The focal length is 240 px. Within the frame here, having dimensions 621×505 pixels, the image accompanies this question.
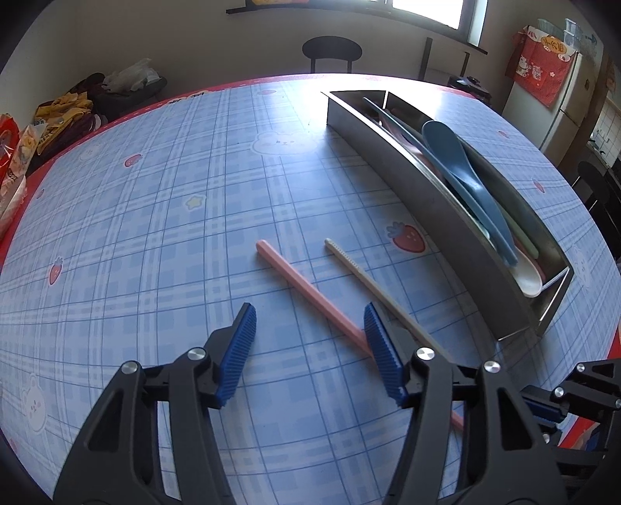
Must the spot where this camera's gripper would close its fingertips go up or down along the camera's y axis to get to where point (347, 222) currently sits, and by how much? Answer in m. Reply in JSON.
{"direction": "up", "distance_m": 0.054}

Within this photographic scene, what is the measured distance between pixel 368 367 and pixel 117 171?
320 mm

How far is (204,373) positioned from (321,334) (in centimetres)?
6.9

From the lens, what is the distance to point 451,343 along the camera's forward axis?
118mm

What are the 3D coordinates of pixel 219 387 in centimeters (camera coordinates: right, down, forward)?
(-3.0, 4.5, 6.5)

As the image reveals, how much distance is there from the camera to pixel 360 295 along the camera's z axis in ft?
0.448

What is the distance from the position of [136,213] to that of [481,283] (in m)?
0.271

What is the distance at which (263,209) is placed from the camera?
0.171 m

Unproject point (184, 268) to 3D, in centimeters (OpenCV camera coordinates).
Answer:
(-8.3, 1.3, 14.2)

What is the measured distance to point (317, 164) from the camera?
0.204 m

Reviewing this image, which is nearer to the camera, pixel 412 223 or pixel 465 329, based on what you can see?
pixel 465 329

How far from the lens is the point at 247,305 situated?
11.7 cm

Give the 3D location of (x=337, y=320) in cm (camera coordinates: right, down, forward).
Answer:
(1.4, 3.8, 12.4)

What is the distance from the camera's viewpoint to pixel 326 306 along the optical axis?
127 millimetres

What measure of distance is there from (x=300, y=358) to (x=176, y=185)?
17.9cm

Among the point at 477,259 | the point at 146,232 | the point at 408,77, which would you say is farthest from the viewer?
the point at 408,77

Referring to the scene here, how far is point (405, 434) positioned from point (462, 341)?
6.6cm

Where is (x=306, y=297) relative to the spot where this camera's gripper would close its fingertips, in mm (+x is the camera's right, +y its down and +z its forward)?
(-2, -7, 4)

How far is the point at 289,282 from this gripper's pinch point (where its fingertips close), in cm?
2.2

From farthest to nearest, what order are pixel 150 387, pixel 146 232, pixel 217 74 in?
pixel 217 74 → pixel 146 232 → pixel 150 387

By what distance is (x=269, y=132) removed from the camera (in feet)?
0.776

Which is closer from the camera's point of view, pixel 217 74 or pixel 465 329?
pixel 465 329

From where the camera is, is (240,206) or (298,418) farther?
(240,206)

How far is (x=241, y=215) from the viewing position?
16.8 centimetres

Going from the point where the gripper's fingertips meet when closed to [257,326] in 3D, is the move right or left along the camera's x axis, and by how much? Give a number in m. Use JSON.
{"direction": "left", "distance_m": 0.029}

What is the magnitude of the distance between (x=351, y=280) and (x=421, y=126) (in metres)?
0.196

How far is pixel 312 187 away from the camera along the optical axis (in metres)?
0.186
